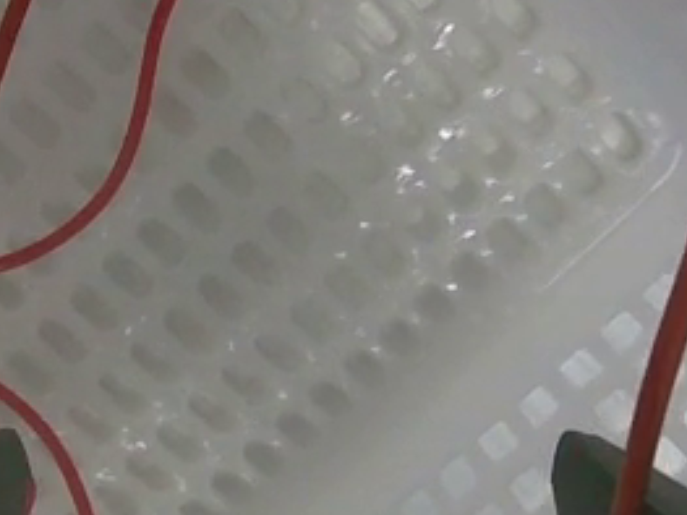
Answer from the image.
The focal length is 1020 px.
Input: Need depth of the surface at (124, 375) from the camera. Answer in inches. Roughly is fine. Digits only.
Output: 8
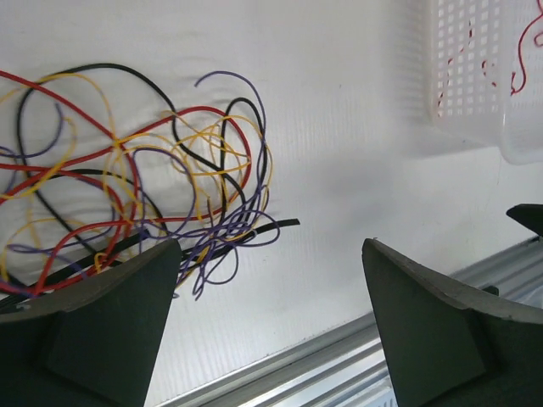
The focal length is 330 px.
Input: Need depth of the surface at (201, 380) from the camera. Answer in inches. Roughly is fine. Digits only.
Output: 12
